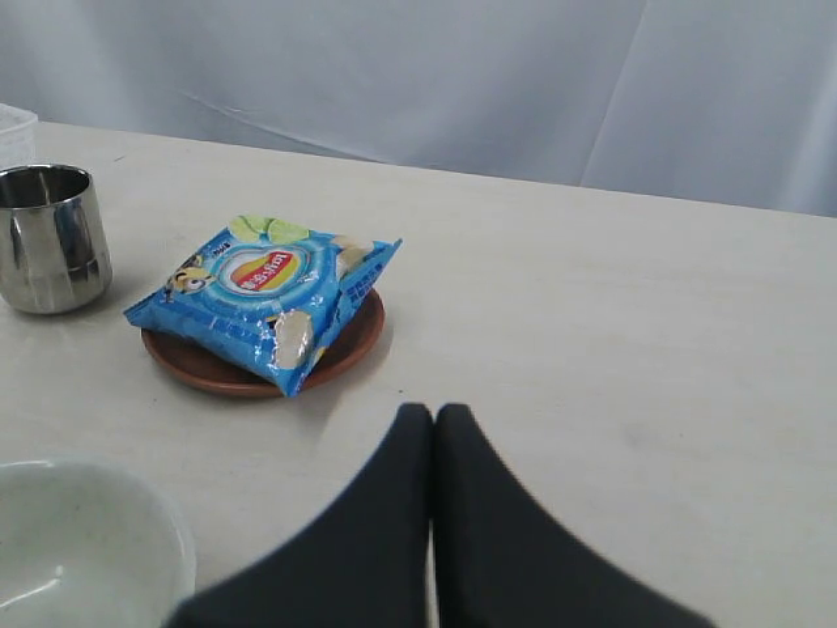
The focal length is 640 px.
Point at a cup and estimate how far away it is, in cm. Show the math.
Pixel: (51, 238)
Endpoints: (56, 164), (56, 314)
Apparent size = 314 − 164 = 150 px
Physical size ≈ 10.5 cm
Depth = focal length × physical size ÷ apparent size = 640 × 10.5 ÷ 150 = 44.8 cm
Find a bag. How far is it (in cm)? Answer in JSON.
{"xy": [263, 301], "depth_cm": 38.4}
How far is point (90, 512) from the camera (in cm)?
27.3
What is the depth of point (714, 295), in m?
0.53
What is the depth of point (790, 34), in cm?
78.0
